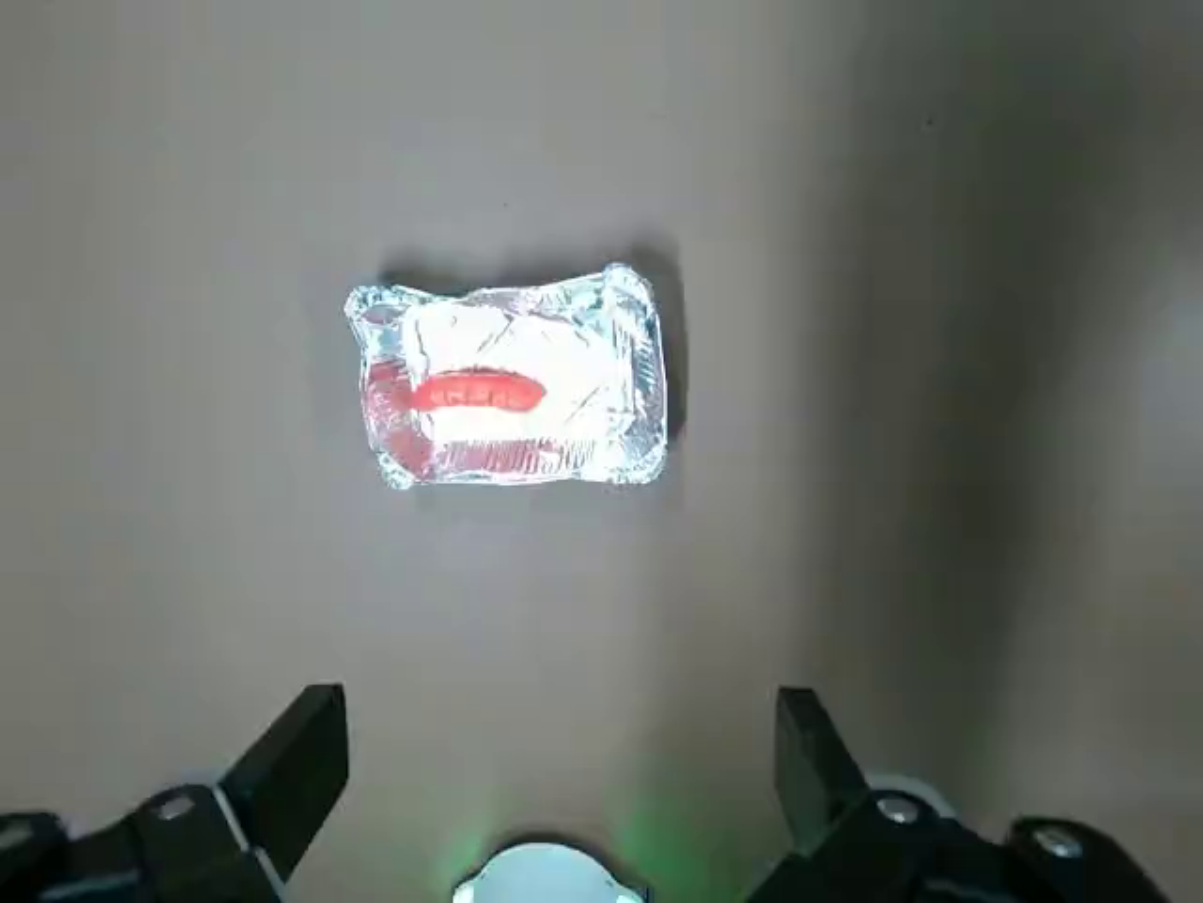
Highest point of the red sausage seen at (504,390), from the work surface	2.0 cm
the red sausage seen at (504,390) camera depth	55.8 cm
